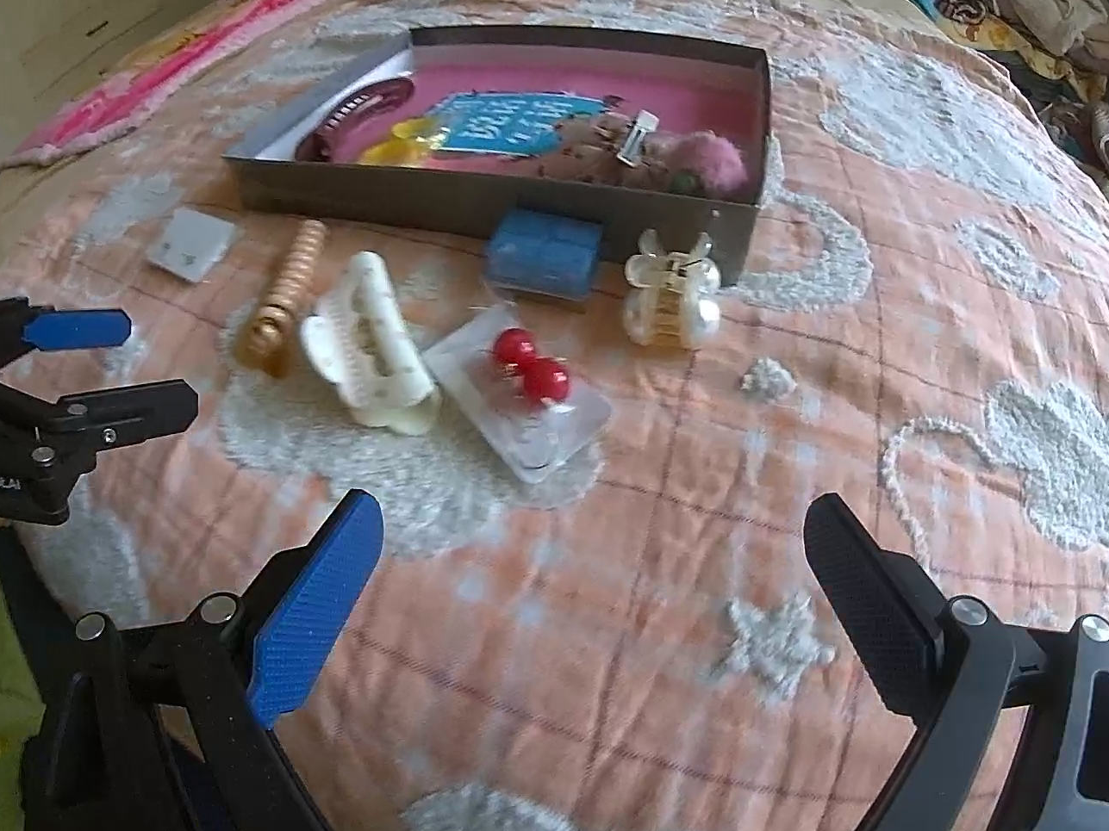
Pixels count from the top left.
Query: How much jaw opening does the blue packet at (542, 253) require, in cm?
Result: 4.5 cm
Query: Tell me how far it is between the amber ribbed hair clip at (283, 294) and the white earring card at (191, 244). In cm, please.
Result: 10.7 cm
Query: What's the straight distance from the grey box at (459, 200) over to the blue packet at (542, 253), in cm?
Result: 5.3 cm
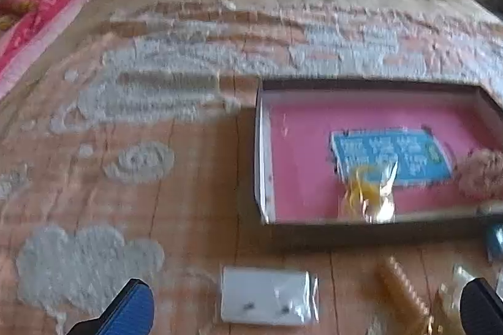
Query: Tell me how far it is between the peach quilt at (194, 169) and the flat white earring card at (269, 296). In cm, please.
Result: 16.6 cm
Query: What's the straight distance from the blue printed card at (388, 152) over to the ribbed amber hair clip at (405, 302), in cm?
Result: 18.3 cm
